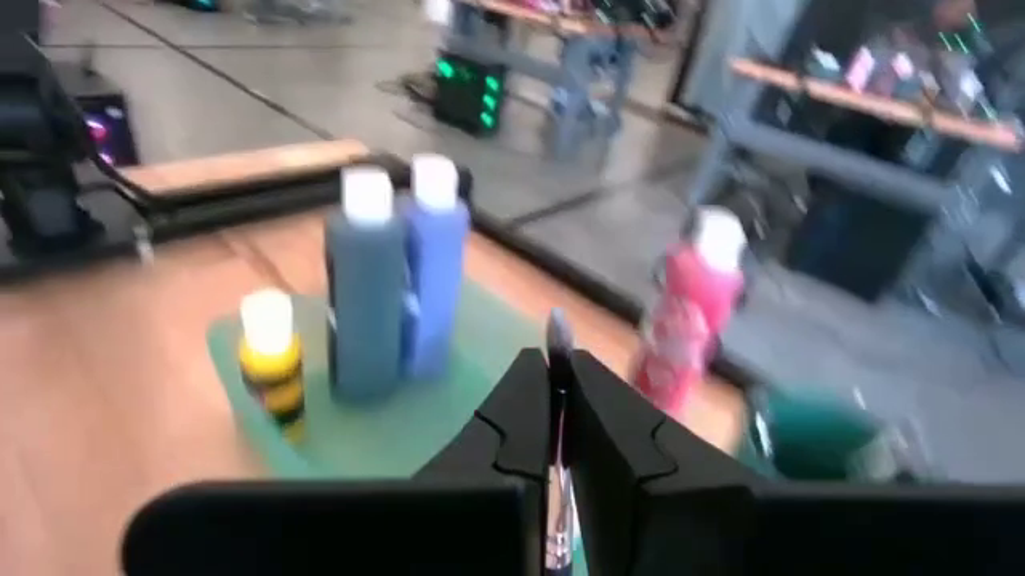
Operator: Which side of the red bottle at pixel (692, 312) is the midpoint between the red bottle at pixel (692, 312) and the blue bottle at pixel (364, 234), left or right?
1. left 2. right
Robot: 1
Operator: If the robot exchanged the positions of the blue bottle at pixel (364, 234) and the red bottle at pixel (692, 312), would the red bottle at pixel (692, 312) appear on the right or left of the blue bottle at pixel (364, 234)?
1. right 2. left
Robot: 2
